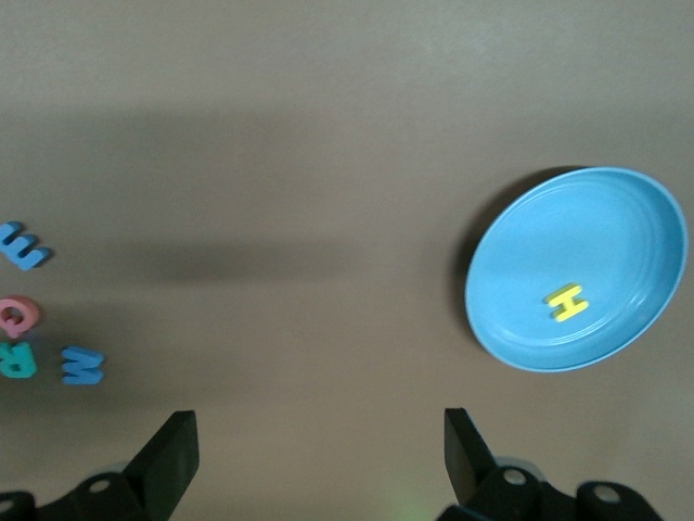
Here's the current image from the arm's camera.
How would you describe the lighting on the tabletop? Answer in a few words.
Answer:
Dim, with soft shadows
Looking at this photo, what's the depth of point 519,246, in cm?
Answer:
36.9 centimeters
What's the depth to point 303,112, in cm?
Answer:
31.6 centimeters
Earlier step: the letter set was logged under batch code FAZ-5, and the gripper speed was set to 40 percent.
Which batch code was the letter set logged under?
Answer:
The letter set was logged under batch code FAZ-5.
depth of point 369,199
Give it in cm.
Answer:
34.7 centimeters
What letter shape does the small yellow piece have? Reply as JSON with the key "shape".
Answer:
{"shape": "H"}
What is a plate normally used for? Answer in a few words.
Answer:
Holding or serving food
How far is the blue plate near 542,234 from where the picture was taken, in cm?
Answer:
36.6 centimeters
